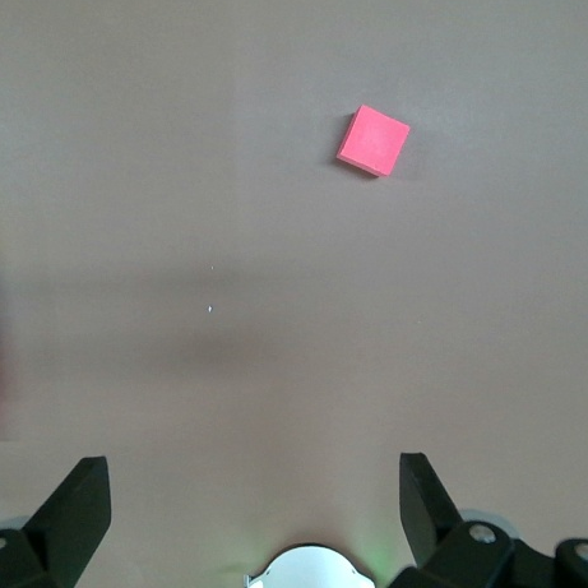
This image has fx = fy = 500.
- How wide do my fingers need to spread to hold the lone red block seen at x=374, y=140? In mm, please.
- Probably around 66 millimetres.
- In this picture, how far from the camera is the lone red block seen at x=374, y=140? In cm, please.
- It's about 55.3 centimetres away.
